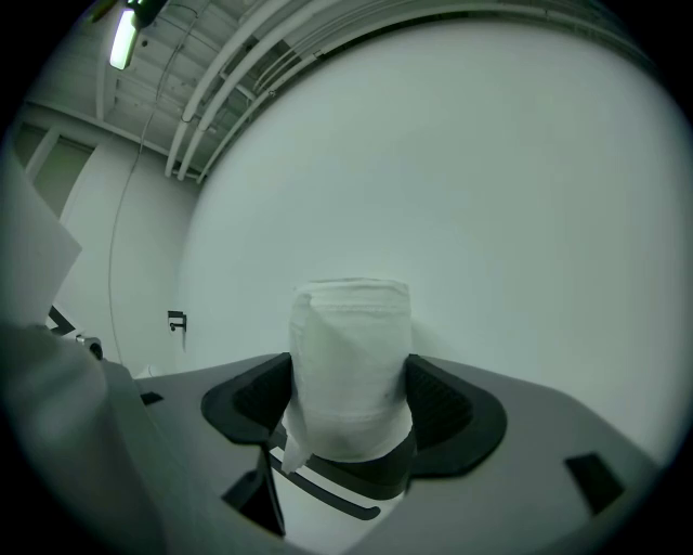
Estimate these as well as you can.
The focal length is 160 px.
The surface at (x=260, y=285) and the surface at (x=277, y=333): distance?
9.9 cm
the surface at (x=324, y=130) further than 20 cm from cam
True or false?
true
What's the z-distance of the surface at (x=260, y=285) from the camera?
28.1 cm
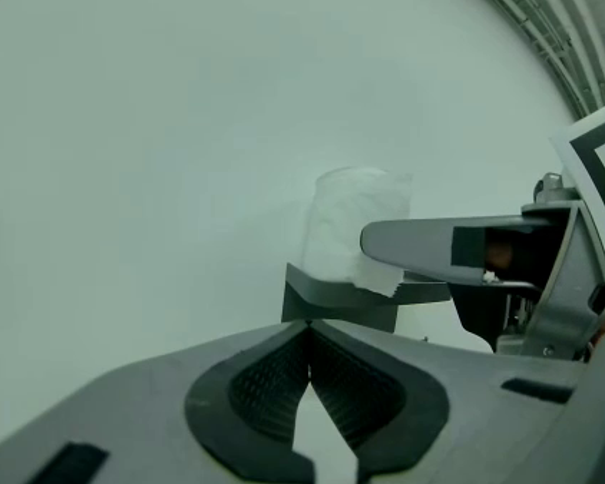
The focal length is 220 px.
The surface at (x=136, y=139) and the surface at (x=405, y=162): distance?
34.9 cm
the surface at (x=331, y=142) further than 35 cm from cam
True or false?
false
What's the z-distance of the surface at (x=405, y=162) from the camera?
28.4 cm
